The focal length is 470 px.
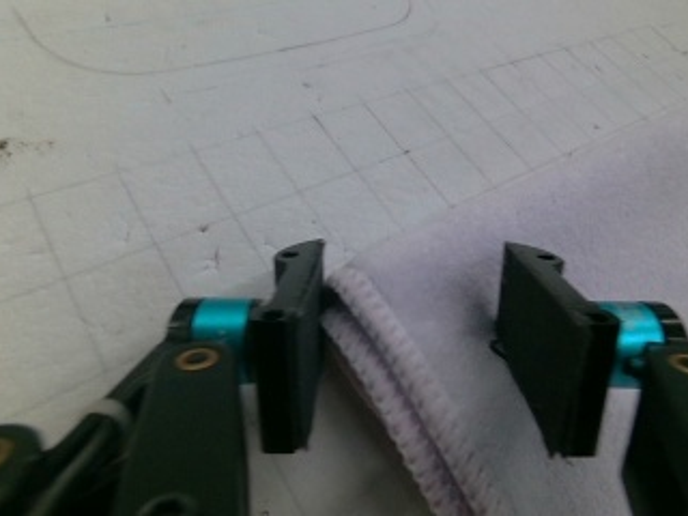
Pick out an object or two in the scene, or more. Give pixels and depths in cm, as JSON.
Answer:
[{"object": "towel", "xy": [665, 216], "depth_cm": 15.6}]

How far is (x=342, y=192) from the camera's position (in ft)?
0.437

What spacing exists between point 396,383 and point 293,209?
0.199ft

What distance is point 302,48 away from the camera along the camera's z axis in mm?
164

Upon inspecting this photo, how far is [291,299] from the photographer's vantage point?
0.073 m

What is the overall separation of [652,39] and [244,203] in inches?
9.53

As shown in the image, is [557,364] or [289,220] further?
[289,220]

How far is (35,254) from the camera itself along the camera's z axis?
0.343 feet

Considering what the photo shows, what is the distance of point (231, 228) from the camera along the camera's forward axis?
119 mm

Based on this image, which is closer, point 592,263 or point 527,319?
point 527,319

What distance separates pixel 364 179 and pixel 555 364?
3.18 inches

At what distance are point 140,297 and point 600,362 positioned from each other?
9.1 cm

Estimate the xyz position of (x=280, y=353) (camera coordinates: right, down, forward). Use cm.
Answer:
(-0.9, 1.4, 6.8)

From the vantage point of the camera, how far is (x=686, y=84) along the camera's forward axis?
218 millimetres

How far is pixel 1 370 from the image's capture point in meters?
0.091

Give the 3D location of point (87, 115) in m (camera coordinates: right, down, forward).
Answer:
(-0.069, -0.038, 0.128)

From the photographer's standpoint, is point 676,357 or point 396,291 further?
point 396,291

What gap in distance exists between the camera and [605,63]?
0.687 ft
